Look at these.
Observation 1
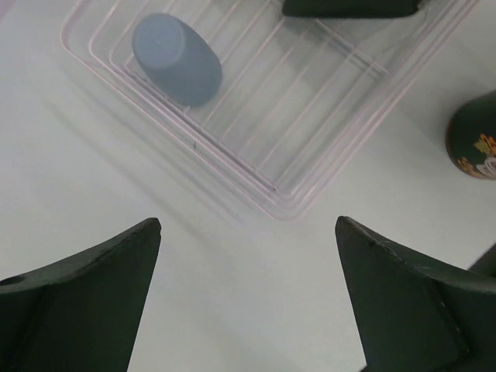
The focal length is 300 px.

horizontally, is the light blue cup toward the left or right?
Left.
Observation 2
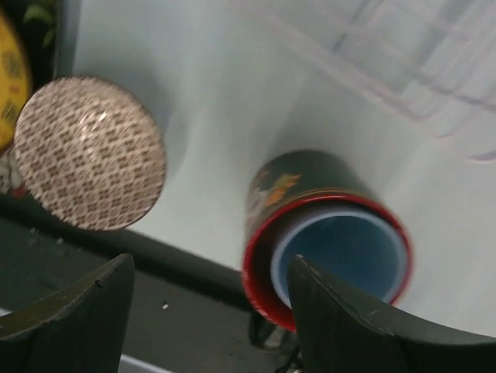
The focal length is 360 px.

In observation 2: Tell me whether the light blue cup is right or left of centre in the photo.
Right.
